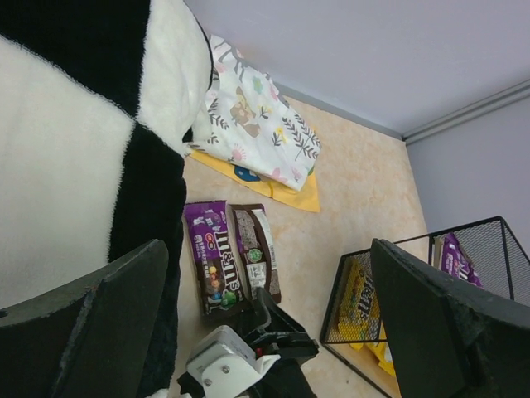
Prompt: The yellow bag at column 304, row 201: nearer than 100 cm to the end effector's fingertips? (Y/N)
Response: Y

